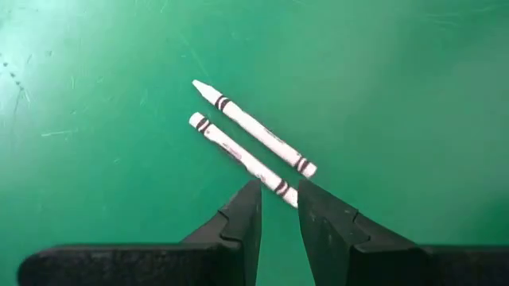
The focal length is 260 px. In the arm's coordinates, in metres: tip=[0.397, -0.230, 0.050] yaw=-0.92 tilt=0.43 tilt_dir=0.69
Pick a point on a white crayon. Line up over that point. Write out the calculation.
White crayon: at (289, 154)
Spot straight below the gripper: (275, 183)
Gap right in the image ~ 0.008 m
Gap up in the image ~ 0.017 m
Image right, in the arm's axes = (cos(yaw), sin(yaw)) = (cos(-0.92), sin(-0.92)) = (0.606, -0.796)
Image up, in the arm's axes = (-sin(yaw), cos(yaw)) = (0.796, 0.606)
Move = gap right * image right + gap up * image up = 0.008 * (0.606, -0.796) + 0.017 * (0.796, 0.606) = (0.018, 0.004) m
New position = tip + move = (0.397, -0.230) + (0.018, 0.004) = (0.415, -0.226) m
Distance to move = sqrt(0.018**2 + 0.004**2) = 0.018 m
Lined up to begin with (within 0.02 m)? 0.018 < 0.02, so yes
